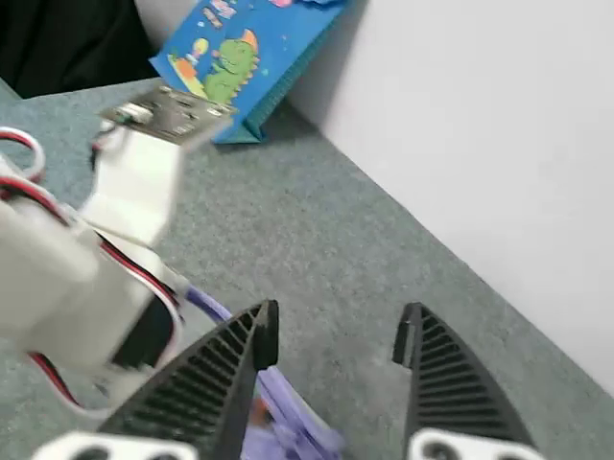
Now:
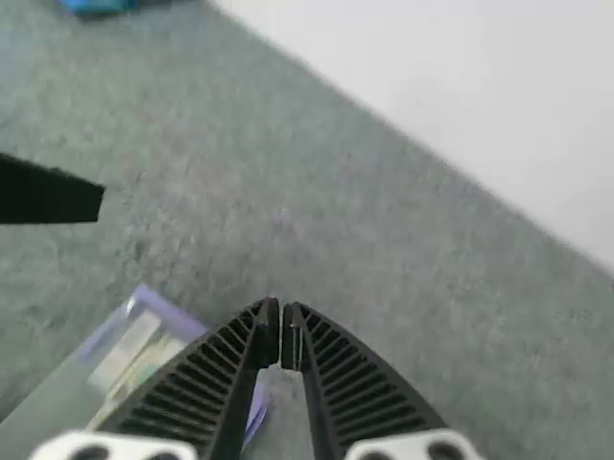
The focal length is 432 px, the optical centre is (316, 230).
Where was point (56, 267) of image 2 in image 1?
hidden
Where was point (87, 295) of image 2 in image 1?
hidden
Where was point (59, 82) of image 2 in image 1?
[190, 205]
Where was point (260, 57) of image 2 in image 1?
[368, 197]
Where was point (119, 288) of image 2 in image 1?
hidden
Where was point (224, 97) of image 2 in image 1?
[331, 235]
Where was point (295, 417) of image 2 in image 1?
out of view
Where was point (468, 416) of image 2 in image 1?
out of view
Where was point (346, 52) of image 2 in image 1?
[454, 208]
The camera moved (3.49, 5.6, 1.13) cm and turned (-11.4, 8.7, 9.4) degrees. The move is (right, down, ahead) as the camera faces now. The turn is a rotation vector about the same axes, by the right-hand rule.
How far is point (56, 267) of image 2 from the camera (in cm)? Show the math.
In image 1: hidden, so can't triangulate
Depth ≈ 32.7 cm
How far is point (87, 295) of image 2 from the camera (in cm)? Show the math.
In image 1: hidden, so can't triangulate
Depth ≈ 32.1 cm
